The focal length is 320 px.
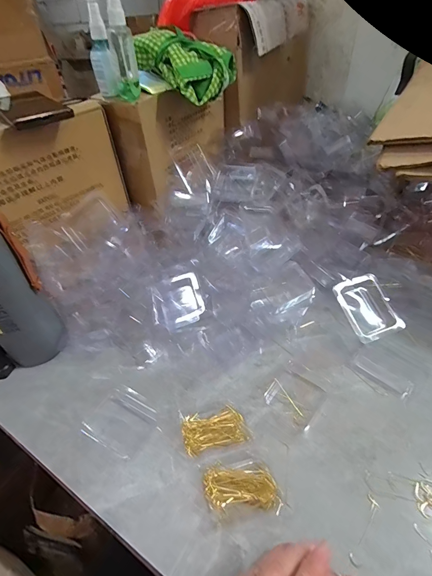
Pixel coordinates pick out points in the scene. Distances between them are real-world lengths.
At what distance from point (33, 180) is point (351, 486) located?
1.877 ft

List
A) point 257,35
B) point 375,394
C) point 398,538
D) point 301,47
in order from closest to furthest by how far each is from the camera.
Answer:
1. point 398,538
2. point 375,394
3. point 257,35
4. point 301,47

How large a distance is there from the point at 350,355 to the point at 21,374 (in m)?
0.47

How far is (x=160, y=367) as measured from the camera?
0.44 m

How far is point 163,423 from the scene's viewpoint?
0.39 metres

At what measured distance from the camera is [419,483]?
1.078 ft

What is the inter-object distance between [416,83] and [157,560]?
75.3 cm

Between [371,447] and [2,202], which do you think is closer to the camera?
[371,447]

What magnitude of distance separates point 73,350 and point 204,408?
225 millimetres

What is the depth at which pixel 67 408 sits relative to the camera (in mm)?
426

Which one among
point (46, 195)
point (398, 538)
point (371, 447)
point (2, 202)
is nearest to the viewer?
point (398, 538)

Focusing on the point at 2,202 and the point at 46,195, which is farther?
the point at 46,195

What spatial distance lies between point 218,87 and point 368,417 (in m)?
0.54

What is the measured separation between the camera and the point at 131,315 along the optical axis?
1.617 feet

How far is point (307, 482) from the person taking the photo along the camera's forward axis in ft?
1.10

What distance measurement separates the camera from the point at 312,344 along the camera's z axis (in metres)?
0.46

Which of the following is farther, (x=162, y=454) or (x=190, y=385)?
(x=190, y=385)

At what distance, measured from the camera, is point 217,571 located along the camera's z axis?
290mm

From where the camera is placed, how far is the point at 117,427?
0.39 m

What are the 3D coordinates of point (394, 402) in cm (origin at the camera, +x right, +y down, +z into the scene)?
(22.3, 14.4, 39.9)

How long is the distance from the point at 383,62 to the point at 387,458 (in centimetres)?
88.6

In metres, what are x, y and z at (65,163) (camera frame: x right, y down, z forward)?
(-0.238, -0.198, 0.506)

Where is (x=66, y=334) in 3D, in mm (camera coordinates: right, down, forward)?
(-224, 69, 477)
